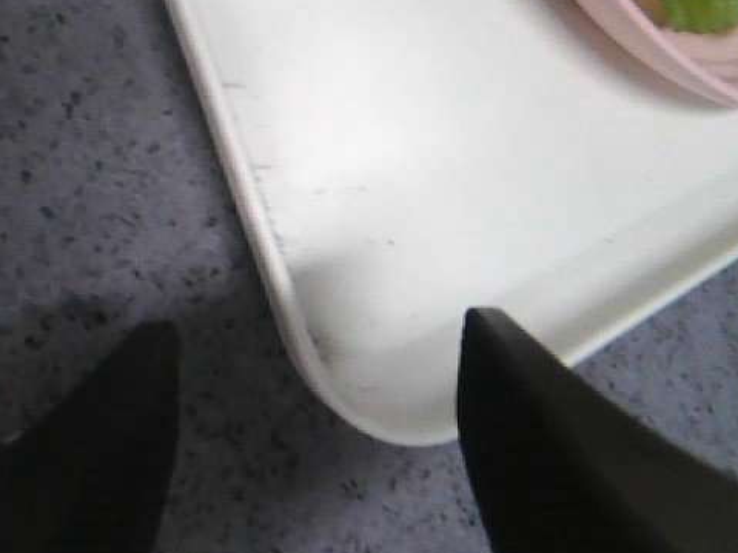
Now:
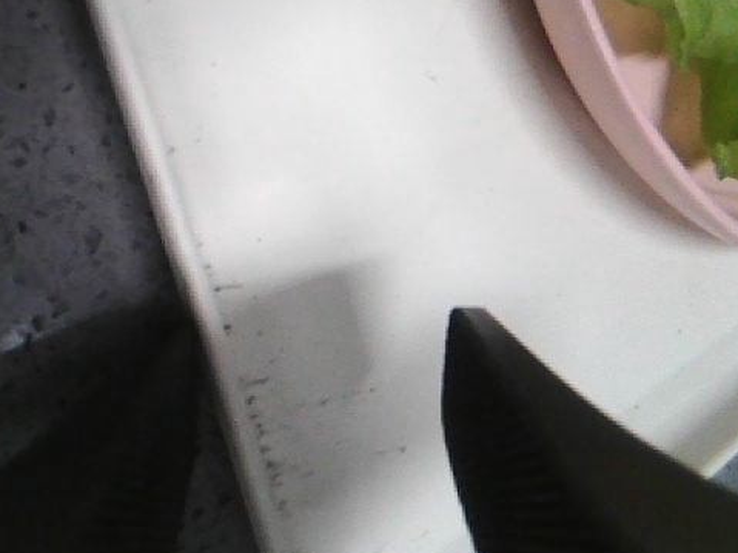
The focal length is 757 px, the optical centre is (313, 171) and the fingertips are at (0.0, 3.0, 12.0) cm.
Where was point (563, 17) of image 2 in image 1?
out of view
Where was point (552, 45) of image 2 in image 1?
out of view
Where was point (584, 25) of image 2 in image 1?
out of view
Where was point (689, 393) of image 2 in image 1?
[667, 232]
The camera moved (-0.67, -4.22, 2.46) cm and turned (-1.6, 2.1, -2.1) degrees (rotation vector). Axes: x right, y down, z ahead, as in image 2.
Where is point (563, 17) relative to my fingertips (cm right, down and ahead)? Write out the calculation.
Same point in image 1: out of view, so can't triangulate
Estimated depth ≈ 15.6 cm
Right of the camera = (x − centre x) × depth / focal length = (563 − 313) × 15.6 / 757 = 5.2 cm
Down from the camera = (y − centre y) × depth / focal length = (17 − 171) × 15.6 / 757 = -3.2 cm
From the fingertips = (right, down, depth) − fingertips = (5.2, -3.2, 15.6) − (0.0, 3.0, 12.0) = (5.2, -6.2, 3.6) cm
Would the fingertips close on that exact spot? no
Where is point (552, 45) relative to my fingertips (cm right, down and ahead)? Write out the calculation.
Same point in image 1: out of view, so can't triangulate
Estimated depth ≈ 16.4 cm
Right of the camera = (x − centre x) × depth / focal length = (552 − 313) × 16.4 / 757 = 5.2 cm
Down from the camera = (y − centre y) × depth / focal length = (45 − 171) × 16.4 / 757 = -2.7 cm
From the fingertips = (right, down, depth) − fingertips = (5.2, -2.7, 16.4) − (0.0, 3.0, 12.0) = (5.2, -5.7, 4.4) cm
Would the fingertips close on that exact spot? no
